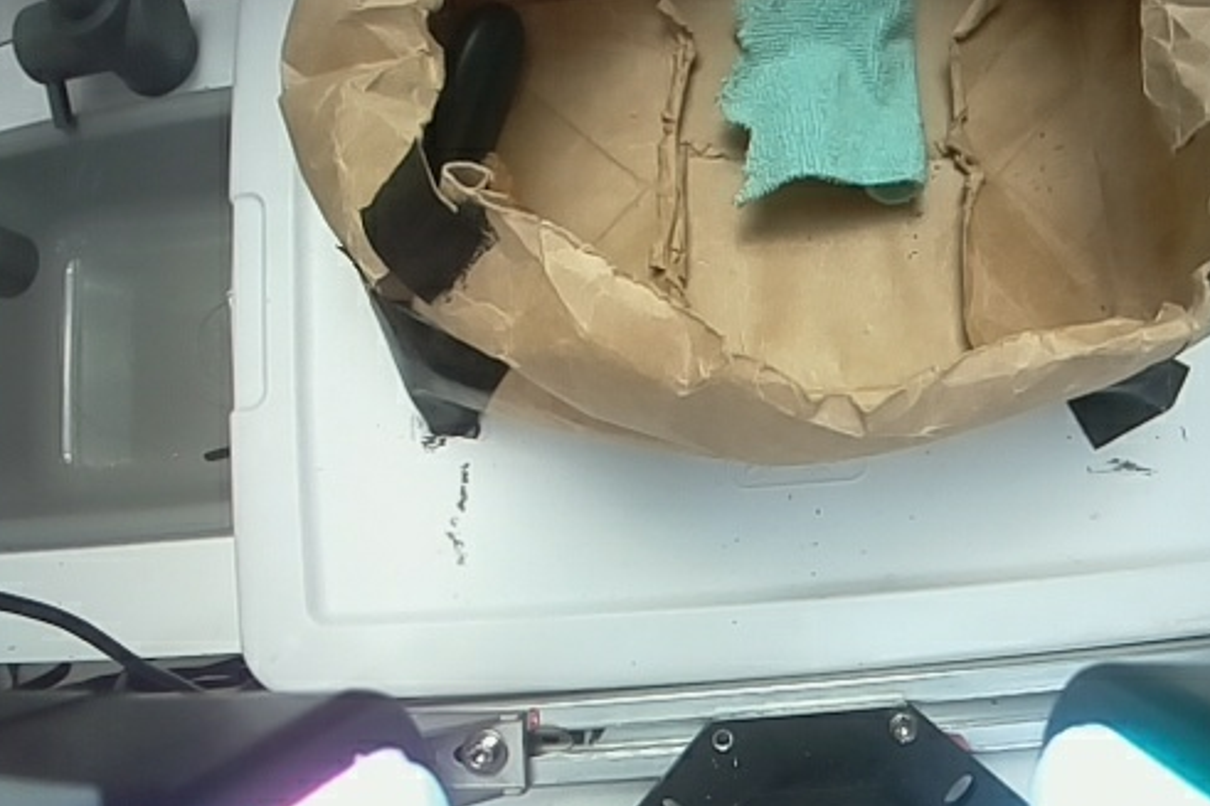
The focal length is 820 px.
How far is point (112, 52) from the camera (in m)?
0.287
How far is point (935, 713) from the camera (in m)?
0.283
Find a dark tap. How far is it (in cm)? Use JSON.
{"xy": [75, 1], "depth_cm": 26.7}
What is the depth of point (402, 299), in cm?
19.2
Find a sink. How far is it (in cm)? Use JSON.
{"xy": [99, 324], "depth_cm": 31.1}
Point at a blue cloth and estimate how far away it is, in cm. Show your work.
Pixel: (826, 72)
Edges: (728, 76), (915, 66)
Span in pixels = sqrt((915 - 728)^2 + (76 - 66)^2) = 187 px
True span: about 7.0 cm
Depth = focal length * true span / span in pixels = 820 * 7.0 / 187 = 30.7 cm
